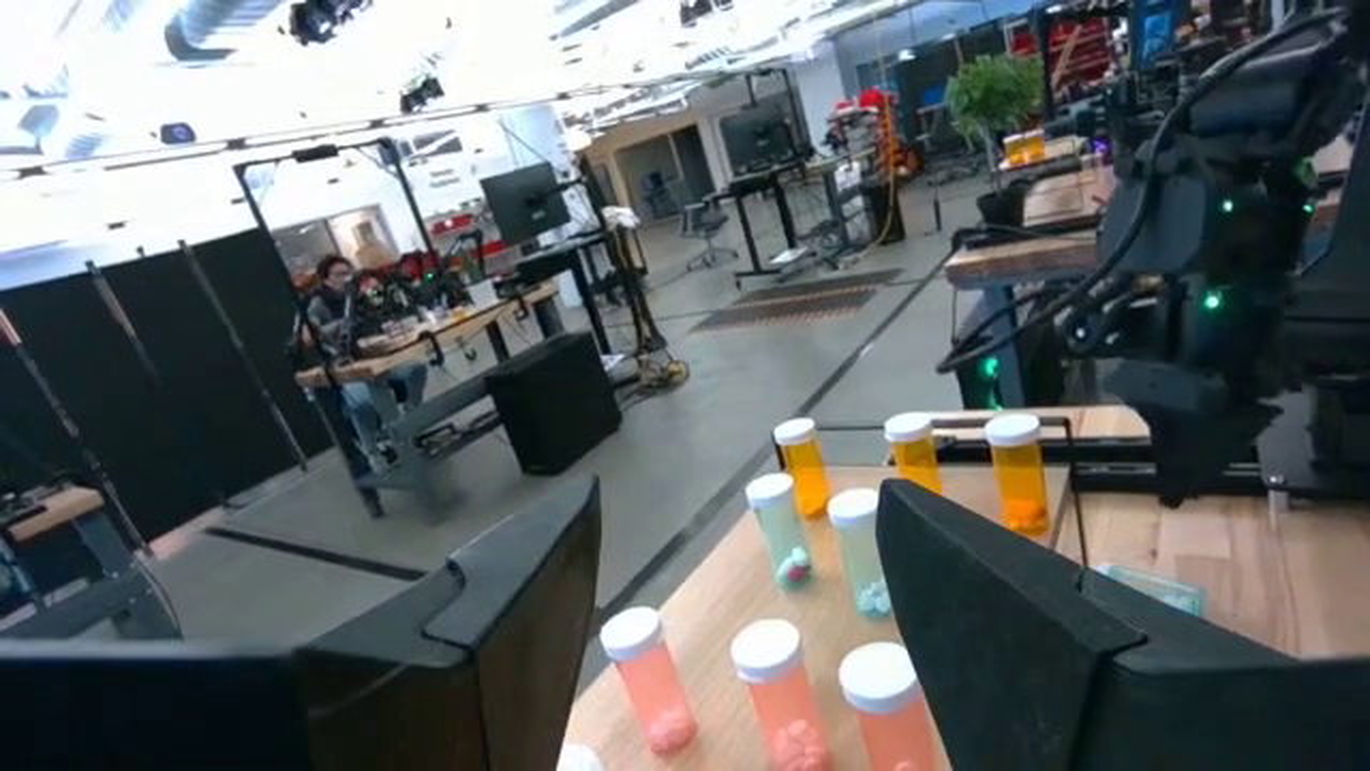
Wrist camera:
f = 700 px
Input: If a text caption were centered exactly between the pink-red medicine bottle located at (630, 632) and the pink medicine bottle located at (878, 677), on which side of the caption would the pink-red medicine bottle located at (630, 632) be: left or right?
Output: left
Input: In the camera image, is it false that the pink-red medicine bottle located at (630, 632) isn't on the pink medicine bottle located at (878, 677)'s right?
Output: no
